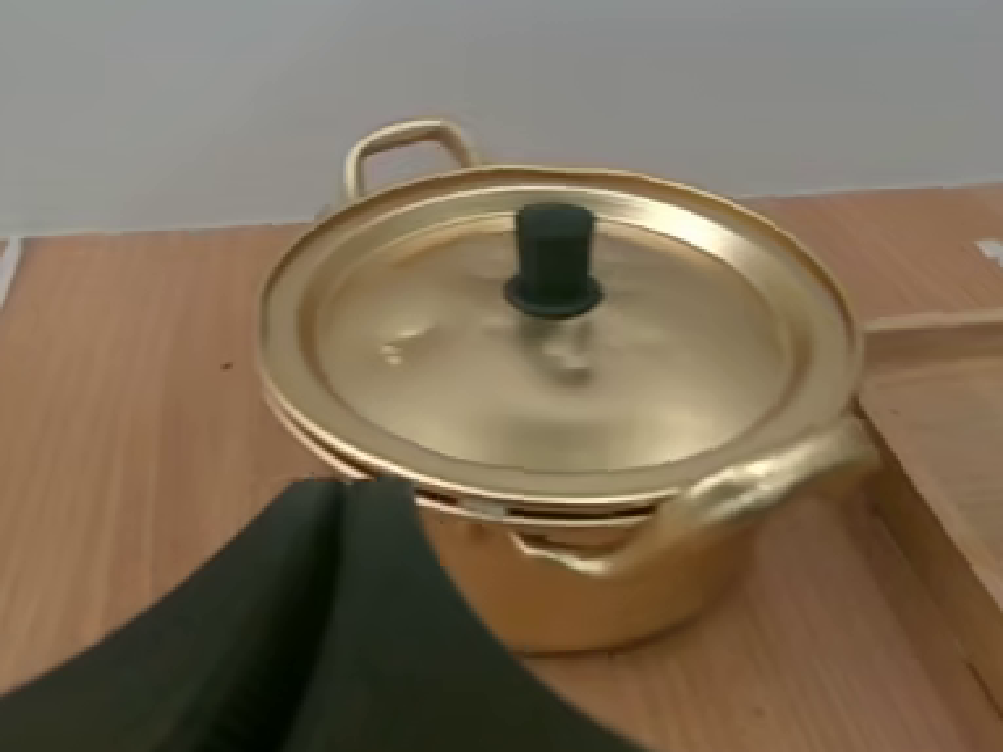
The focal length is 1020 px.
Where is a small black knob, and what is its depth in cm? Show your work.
Position in the image: (553, 286)
Edges: (553, 203), (553, 318)
Apparent size = 318 - 203 = 115 px
Actual size ≈ 3.2 cm
Distance from the camera = focal length · actual size / apparent size = 1020 · 3.2 / 115 = 28.4 cm
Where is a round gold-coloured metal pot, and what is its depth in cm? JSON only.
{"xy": [601, 431], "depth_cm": 24.5}
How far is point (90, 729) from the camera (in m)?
0.062
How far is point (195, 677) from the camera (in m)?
0.071
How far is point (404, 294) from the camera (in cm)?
29.8
